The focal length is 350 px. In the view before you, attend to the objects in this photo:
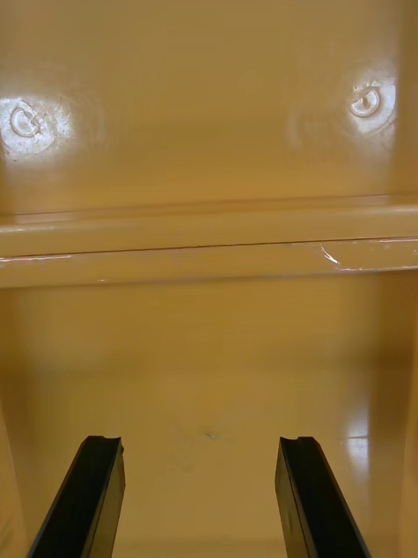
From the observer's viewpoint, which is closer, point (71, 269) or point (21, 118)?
point (71, 269)

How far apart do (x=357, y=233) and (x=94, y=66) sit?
178 millimetres

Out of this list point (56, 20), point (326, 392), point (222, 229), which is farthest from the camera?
point (326, 392)

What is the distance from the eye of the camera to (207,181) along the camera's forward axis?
0.218m

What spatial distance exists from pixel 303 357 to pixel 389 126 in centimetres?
15.8

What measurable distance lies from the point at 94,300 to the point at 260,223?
13.2cm

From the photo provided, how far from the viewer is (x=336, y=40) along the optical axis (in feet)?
0.662

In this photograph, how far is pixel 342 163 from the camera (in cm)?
21.7

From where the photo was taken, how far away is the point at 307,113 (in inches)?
8.28

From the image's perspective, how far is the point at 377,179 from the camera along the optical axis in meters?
0.219

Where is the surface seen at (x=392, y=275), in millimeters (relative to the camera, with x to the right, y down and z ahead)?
(121, -3, 232)

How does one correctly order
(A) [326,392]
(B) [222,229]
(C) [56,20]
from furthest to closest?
(A) [326,392]
(C) [56,20]
(B) [222,229]

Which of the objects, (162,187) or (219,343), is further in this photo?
(219,343)

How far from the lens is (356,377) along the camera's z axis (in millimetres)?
247

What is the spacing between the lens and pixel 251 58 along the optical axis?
0.203 meters

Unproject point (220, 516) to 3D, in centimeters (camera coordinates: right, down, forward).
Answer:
(0.9, 18.7, 27.2)

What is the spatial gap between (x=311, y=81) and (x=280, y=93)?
0.063ft

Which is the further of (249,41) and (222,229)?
(249,41)

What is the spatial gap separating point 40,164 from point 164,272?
12.1 centimetres

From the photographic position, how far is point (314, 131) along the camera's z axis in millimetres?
212

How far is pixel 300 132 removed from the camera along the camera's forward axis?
0.697 ft

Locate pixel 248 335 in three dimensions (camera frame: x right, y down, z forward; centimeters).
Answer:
(2.7, 3.9, 24.0)

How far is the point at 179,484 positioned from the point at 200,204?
211 mm
